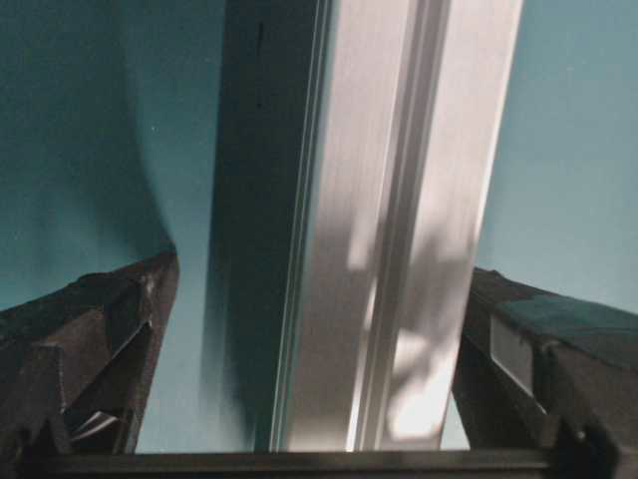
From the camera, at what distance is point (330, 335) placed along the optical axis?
10.1 centimetres

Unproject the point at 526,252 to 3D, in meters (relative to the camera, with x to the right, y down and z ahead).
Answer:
(0.059, 0.005, 0.171)

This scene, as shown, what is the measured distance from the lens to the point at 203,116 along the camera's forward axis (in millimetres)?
158

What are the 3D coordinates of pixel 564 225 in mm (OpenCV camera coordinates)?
(69, -3, 169)

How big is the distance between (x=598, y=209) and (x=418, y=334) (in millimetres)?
89

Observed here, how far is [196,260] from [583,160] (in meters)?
0.10

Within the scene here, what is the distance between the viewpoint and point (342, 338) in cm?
10.2

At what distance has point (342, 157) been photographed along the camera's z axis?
0.315ft

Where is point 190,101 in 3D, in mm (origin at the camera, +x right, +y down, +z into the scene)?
(-29, -33, 157)

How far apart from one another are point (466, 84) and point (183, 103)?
0.08 meters

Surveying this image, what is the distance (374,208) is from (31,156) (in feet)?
0.33

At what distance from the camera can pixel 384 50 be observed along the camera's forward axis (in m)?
0.09

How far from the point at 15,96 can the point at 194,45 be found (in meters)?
0.05

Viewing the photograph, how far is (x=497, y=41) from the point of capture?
0.09 meters

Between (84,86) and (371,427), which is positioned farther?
(84,86)

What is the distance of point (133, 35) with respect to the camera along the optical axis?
153mm

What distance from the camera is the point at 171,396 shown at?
0.584 ft

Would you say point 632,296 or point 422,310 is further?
point 632,296

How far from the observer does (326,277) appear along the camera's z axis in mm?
99

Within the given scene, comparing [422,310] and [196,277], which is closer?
[422,310]

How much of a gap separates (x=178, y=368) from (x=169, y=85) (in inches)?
3.03
